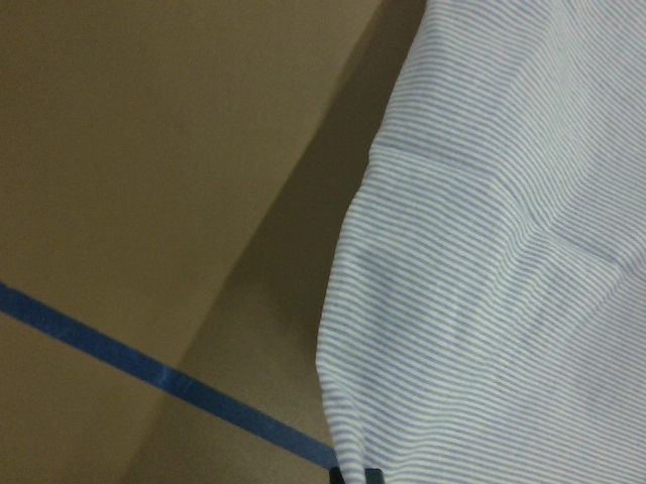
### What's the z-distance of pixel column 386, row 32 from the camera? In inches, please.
approximately 8.1 in

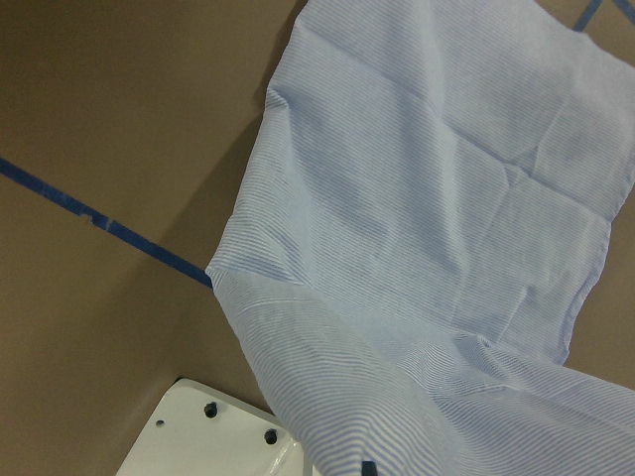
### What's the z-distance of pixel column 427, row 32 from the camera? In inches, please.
approximately 14.2 in

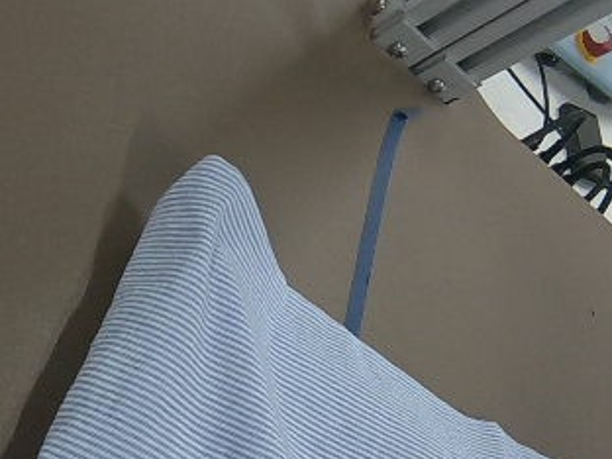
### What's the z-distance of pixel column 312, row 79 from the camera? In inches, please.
approximately 17.9 in

